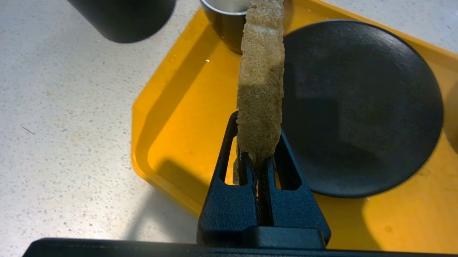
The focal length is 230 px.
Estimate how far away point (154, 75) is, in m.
0.279
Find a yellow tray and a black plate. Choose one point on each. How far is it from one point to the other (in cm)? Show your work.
Yellow tray: at (403, 220), depth ≈ 23.7 cm
Black plate: at (363, 112), depth ≈ 25.2 cm
Offset across the image ≈ 11.7 cm
Depth offset = 25.2 − 23.7 = 1.5 cm
Straight-line distance = √(offset across the image² + depth offset²) = √(11.7² + 1.5²) = 11.8 cm
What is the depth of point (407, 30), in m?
0.268
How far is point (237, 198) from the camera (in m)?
0.076
